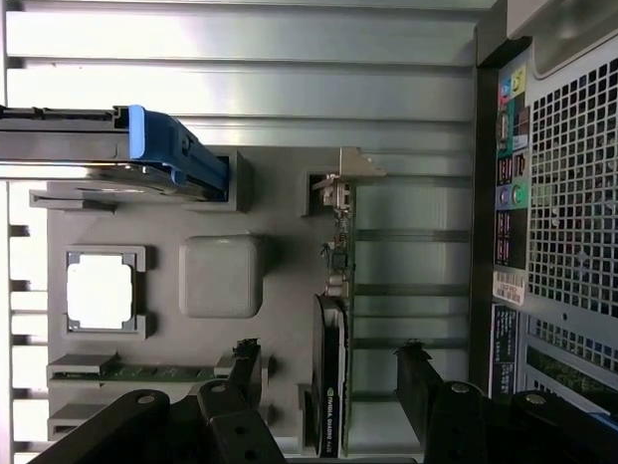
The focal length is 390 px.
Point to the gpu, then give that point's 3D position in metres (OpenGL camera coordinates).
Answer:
(333, 295), at (0.014, -0.034, -0.213)

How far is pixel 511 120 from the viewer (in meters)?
0.25

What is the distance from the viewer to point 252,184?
0.28 metres

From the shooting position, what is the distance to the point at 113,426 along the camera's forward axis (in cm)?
8.3

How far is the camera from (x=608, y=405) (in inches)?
6.60

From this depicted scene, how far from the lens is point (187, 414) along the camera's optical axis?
0.10 m

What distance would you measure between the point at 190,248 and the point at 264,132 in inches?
6.48

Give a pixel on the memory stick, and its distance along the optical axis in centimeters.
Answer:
(138, 371), 26.4 centimeters

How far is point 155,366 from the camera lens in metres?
0.27

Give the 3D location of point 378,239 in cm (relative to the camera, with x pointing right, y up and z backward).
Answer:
(5.0, -0.5, -28.4)

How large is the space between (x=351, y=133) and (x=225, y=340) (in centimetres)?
17.3

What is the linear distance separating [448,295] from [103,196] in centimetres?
24.1

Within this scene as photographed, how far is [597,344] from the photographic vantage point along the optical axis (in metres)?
0.18

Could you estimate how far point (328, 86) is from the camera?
28.2 cm

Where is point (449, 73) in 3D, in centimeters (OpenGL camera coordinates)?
(10.0, 11.4, -28.1)

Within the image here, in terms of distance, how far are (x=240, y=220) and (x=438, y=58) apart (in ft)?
0.60

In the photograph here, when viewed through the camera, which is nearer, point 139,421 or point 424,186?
point 139,421

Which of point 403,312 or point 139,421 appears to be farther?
point 403,312

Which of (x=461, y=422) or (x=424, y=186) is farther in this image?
(x=424, y=186)
